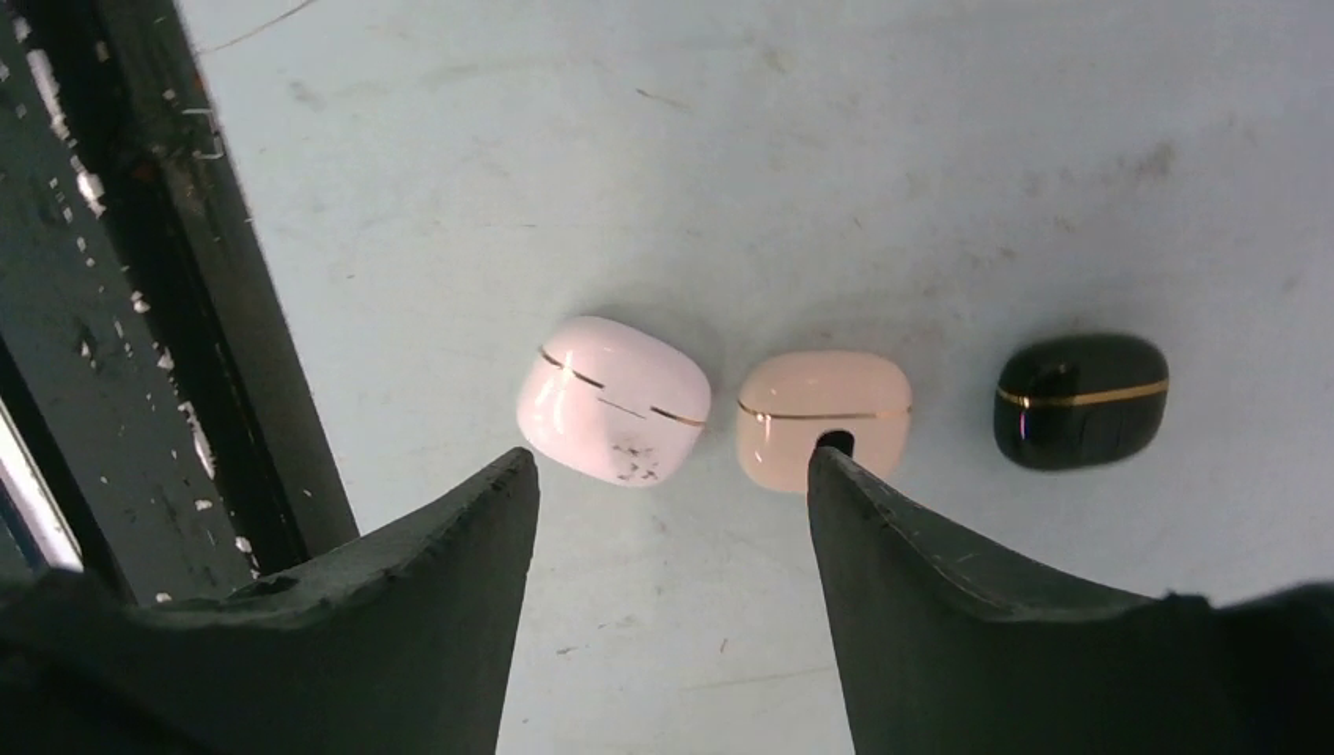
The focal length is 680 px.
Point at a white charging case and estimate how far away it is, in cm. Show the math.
Pixel: (614, 400)
Edge pixels: (531, 367), (696, 439)
Size in pixels = sqrt((696 - 531)^2 + (439 - 367)^2) = 180 px
Actual size ≈ 5.2 cm
Distance = focal length * actual size / size in pixels = 680 * 5.2 / 180 = 19.6 cm
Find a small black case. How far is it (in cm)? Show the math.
Pixel: (1081, 389)
Edge pixels: (994, 401), (1164, 401)
Size in pixels = 1164 - 994 = 170 px
Actual size ≈ 5.1 cm
Distance = focal length * actual size / size in pixels = 680 * 5.1 / 170 = 20.4 cm
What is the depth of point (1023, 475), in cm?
24.1
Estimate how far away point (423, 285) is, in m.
0.196
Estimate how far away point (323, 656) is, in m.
0.060
